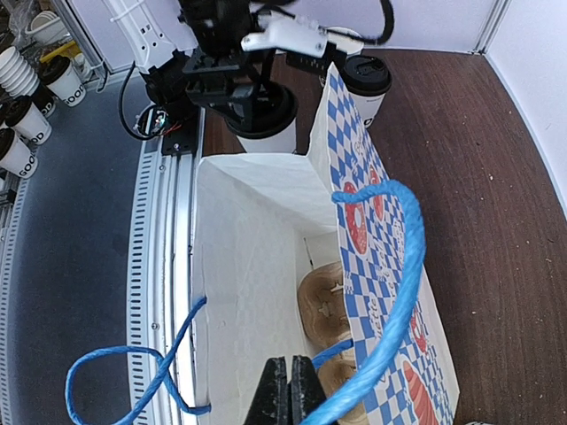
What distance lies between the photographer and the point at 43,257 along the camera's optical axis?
0.451 meters

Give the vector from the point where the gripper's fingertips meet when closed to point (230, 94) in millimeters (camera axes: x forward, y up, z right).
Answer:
(167, 161, -54)

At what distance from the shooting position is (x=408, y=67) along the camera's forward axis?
582 mm

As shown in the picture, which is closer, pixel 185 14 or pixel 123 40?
pixel 185 14

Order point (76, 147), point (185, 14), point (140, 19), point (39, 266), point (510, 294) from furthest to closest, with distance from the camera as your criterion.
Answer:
point (76, 147) → point (39, 266) → point (510, 294) → point (140, 19) → point (185, 14)

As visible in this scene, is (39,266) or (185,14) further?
(39,266)

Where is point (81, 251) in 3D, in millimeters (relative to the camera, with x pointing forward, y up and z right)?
(453, -75, -374)

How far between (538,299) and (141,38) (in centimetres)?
76.9

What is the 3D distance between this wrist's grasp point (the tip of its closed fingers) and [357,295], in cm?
6.4

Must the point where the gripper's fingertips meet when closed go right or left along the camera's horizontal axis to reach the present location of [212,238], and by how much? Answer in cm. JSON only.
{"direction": "left", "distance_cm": 6.0}

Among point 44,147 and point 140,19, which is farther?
point 44,147

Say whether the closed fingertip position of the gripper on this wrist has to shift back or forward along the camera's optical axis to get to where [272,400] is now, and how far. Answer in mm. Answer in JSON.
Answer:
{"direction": "back", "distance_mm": 26}

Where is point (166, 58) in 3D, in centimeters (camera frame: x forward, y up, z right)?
(40.4, 23.8, -19.1)

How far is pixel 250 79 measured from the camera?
0.252m

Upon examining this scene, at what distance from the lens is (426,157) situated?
0.491m

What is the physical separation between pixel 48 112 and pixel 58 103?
4.4 centimetres

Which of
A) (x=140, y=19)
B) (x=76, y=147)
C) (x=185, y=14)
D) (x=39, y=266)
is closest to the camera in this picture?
(x=185, y=14)

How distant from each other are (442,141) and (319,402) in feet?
1.805

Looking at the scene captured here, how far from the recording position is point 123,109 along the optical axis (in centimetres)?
57.5

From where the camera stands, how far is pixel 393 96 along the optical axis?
0.547 m

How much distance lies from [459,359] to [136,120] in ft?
2.401

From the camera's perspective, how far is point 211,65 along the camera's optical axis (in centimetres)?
24.3

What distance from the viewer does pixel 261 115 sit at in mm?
321

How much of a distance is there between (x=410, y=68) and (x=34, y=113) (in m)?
0.874

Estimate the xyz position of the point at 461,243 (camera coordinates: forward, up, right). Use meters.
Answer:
(0.429, -0.052, 0.280)

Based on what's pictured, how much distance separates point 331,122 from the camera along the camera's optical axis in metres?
0.189

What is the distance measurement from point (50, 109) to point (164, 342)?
26.40 inches
